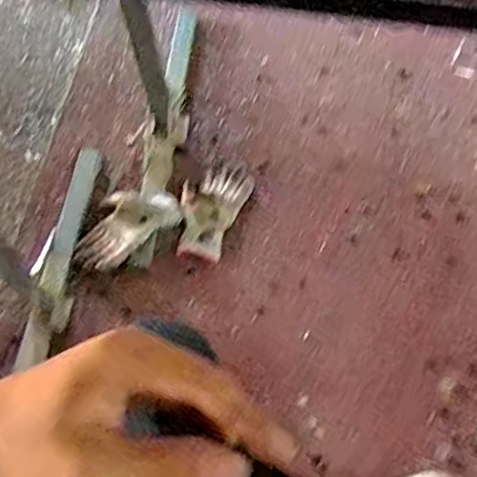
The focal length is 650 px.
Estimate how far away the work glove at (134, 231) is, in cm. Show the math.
Endpoints: (74, 259), (167, 193)
Actual size ~ 20.3 cm
Size in the image = sqrt((167 - 74)**2 + (259 - 193)**2) = 114 px
Distance from the camera = focal length * actual size / size in the image = 650 * 20.3 / 114 = 115.7 cm
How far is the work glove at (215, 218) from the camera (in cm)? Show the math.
Endpoints: (215, 168), (215, 262)
Actual size ~ 17.0 cm
Size in the image = 262 - 168 = 94 px
Distance from the camera = focal length * actual size / size in the image = 650 * 17.0 / 94 = 117.6 cm
